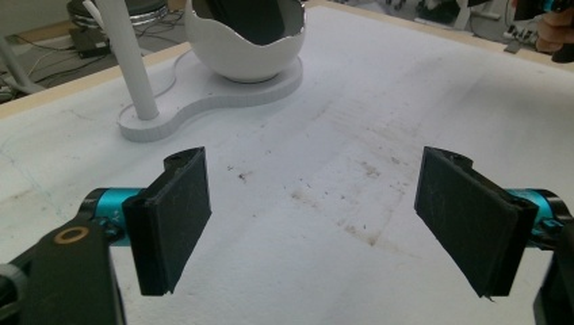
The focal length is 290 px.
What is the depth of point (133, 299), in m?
0.175
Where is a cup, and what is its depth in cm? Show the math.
Location: (244, 48)
Edge pixels: (188, 41), (302, 41)
Size in the image = 302 - 188 = 114 px
Real size: about 12.3 cm
Depth = focal length * real size / size in the image = 290 * 12.3 / 114 = 31.3 cm
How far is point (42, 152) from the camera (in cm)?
26.9
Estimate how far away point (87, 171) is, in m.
0.253
